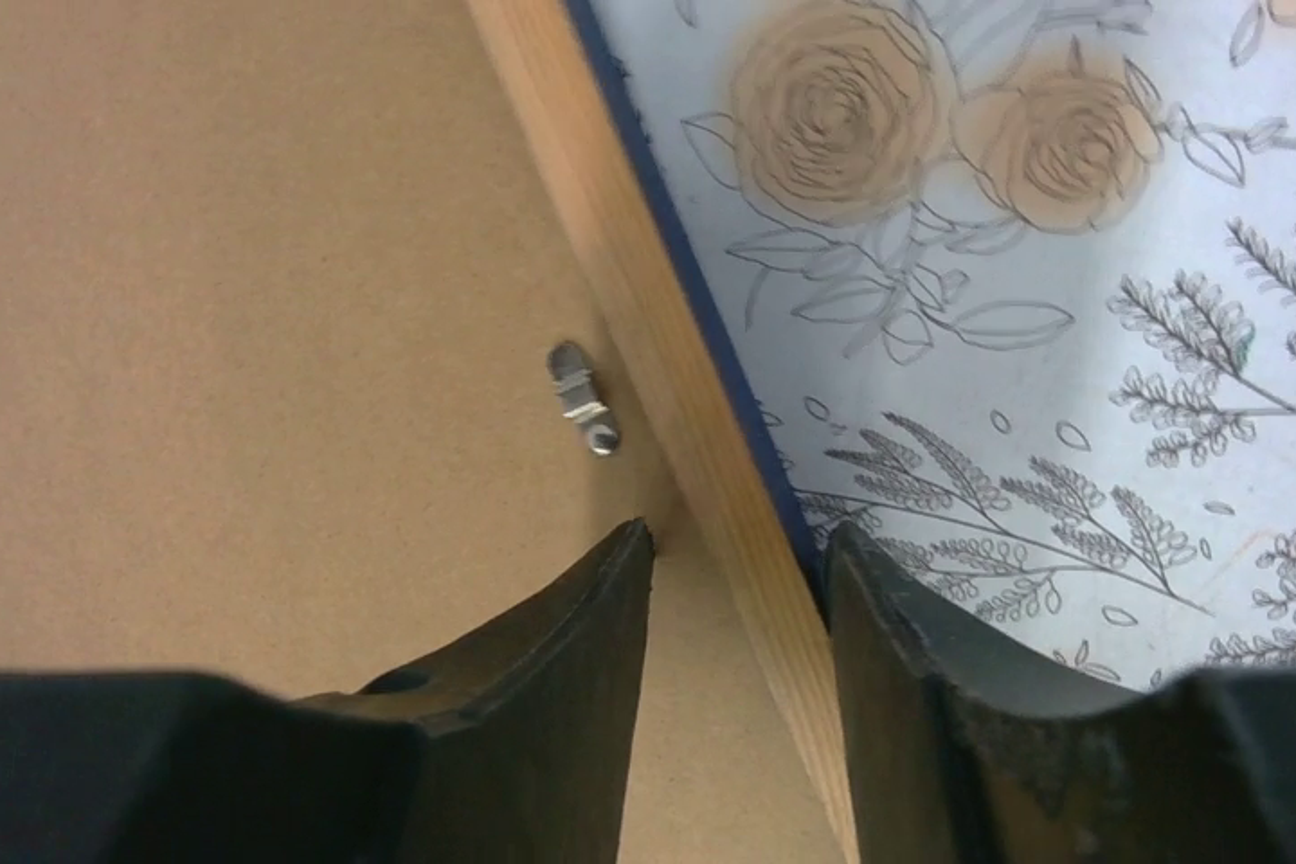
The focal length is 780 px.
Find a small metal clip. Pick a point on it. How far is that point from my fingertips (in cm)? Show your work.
Where the fingertips would meet: at (735, 537), depth ≈ 14.9 cm
Small metal clip: at (587, 409), depth ≈ 15.6 cm
Ahead = object depth - fingertip depth = 15.6 - 14.9 = 0.7 cm
Right of the fingertips ≈ -3.0 cm
Down from the fingertips ≈ -2.5 cm
Straight-line distance = sqrt(ahead^2 + right^2 + down^2) = sqrt(0.7^2 + (-3.0)^2 + (-2.5)^2) = 4.0 cm
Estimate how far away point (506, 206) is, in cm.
15.3
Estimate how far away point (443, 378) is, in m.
0.16
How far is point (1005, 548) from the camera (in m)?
0.15
